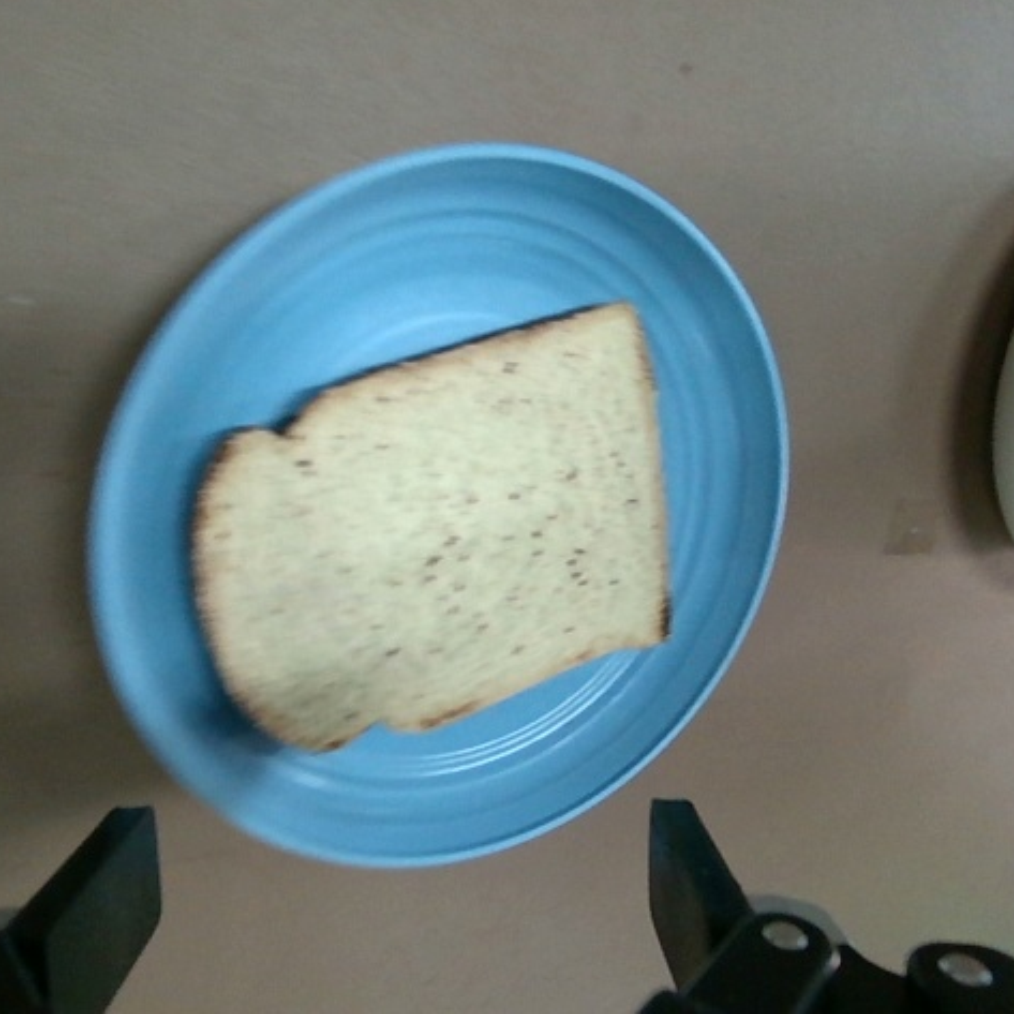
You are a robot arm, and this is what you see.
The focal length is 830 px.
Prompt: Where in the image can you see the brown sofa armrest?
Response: No brown sofa armrest in this image

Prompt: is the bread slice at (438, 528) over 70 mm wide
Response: Yes

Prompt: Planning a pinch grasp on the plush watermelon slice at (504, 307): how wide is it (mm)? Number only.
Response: Not in this picture

